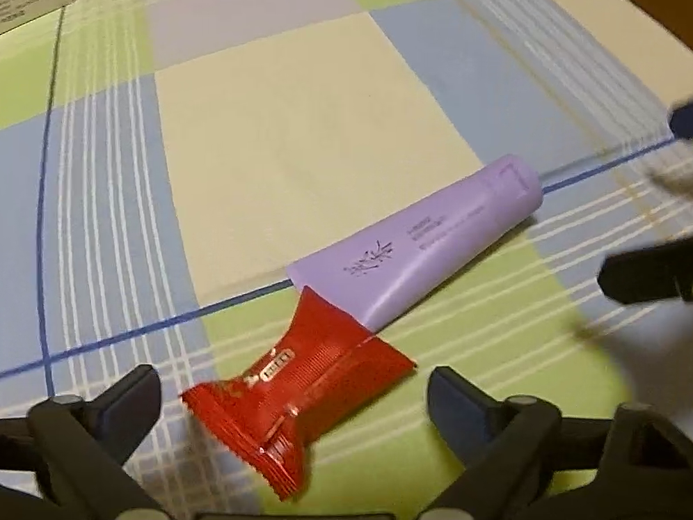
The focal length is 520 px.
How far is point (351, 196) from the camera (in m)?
0.235
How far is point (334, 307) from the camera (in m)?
0.188
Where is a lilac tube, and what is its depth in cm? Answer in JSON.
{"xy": [421, 241], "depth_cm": 20.0}
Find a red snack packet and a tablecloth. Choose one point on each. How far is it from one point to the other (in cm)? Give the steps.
Red snack packet: pixel (303, 402), depth ~ 16.1 cm
Tablecloth: pixel (296, 99), depth ~ 27.5 cm
Offset across the image ~ 13.1 cm
Depth offset = 27.5 - 16.1 = 11.4 cm
Total distance = sqrt(offset across the image**2 + depth offset**2) = sqrt(13.1**2 + 11.4**2) = 17.4 cm
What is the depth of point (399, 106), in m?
0.265
